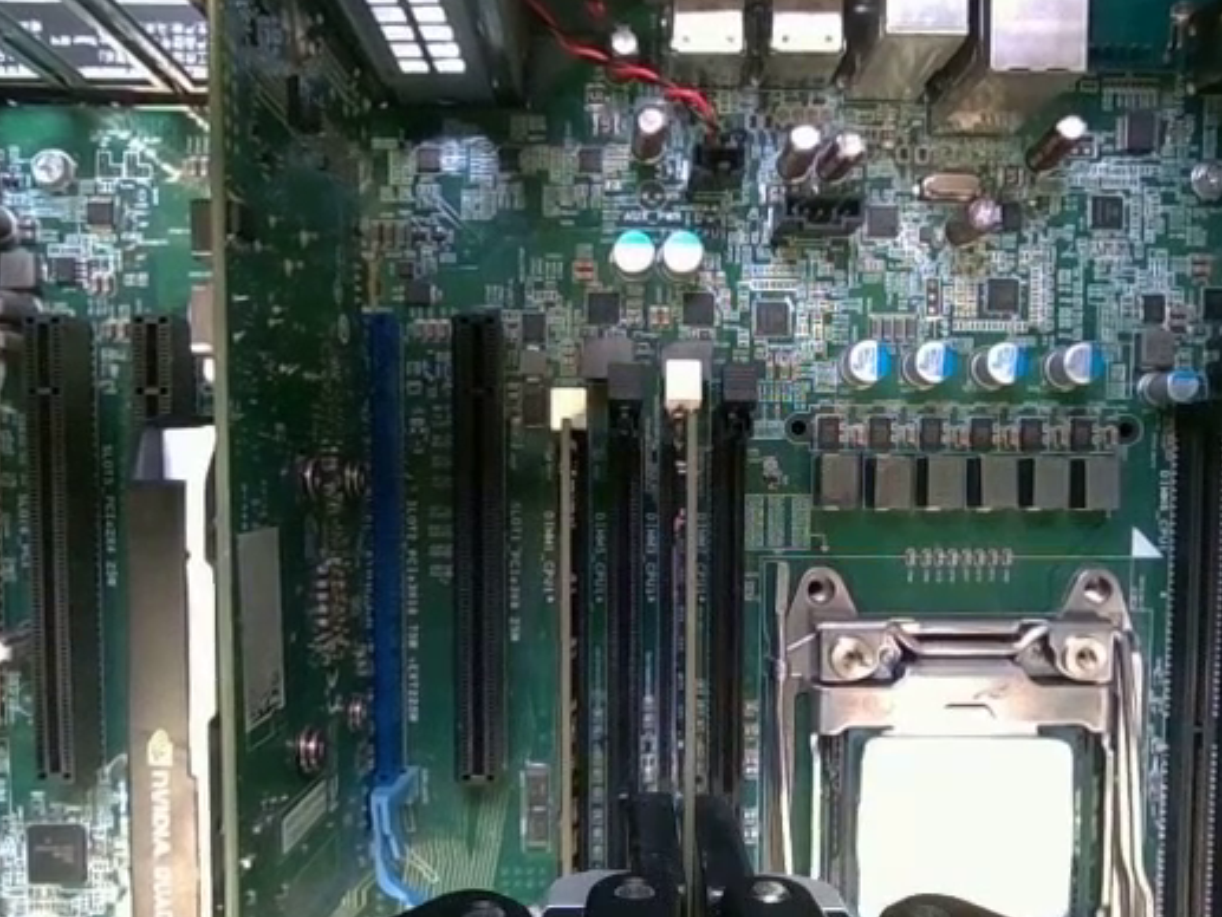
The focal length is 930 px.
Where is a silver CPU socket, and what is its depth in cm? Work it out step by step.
Location: (963, 776)
Edges: (778, 766), (1142, 766)
Apparent span = 1142 - 778 = 364 px
Physical span: about 7.3 cm
Depth = focal length * physical span / apparent span = 930 * 7.3 / 364 = 18.7 cm
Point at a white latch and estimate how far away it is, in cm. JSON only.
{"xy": [684, 381], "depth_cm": 16.0}
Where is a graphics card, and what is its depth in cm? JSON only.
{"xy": [169, 740], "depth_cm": 11.7}
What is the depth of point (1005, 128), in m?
0.18
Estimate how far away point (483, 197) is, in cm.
18.2
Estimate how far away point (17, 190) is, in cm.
18.1
